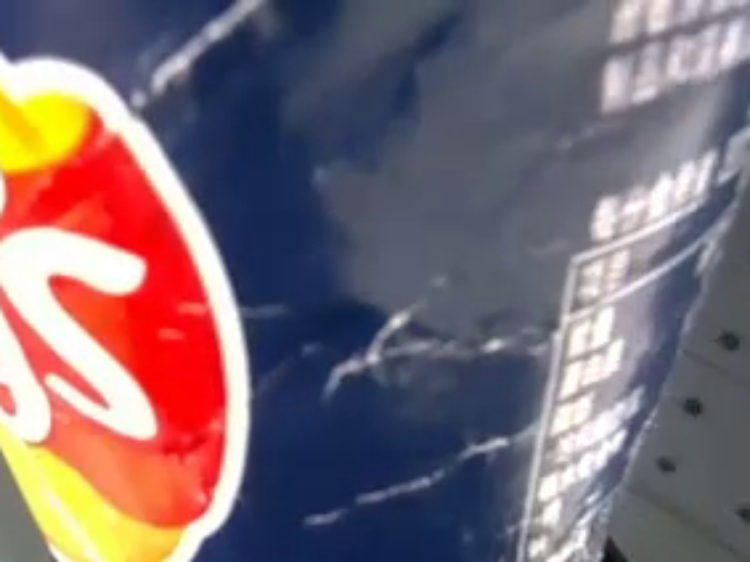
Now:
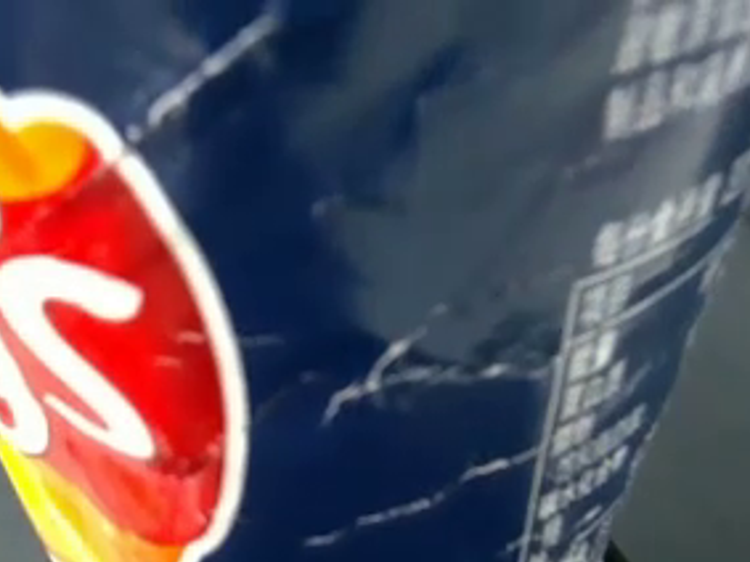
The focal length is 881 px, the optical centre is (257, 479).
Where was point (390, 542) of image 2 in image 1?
on the gripper
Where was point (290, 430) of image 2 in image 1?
on the gripper
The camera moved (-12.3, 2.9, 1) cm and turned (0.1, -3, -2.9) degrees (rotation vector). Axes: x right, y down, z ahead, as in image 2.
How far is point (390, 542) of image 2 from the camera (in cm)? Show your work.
Match in image 1: it moves with the camera, so can't triangulate
Estimated depth ≈ 5.6 cm
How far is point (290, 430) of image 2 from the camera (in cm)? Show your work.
Match in image 1: it moves with the camera, so can't triangulate
Estimated depth ≈ 5.0 cm
